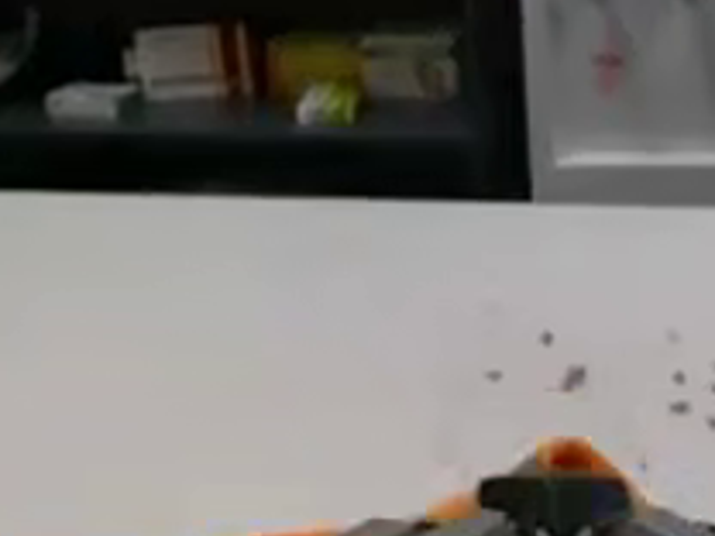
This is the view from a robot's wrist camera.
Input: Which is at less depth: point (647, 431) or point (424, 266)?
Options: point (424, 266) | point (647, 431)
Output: point (647, 431)
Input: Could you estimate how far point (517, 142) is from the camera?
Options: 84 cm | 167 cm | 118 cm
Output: 167 cm
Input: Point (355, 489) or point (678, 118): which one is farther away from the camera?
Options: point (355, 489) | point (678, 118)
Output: point (678, 118)
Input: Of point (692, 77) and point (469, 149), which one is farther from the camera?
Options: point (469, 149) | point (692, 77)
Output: point (469, 149)
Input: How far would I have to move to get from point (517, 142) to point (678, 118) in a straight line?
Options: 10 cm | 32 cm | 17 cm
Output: 32 cm
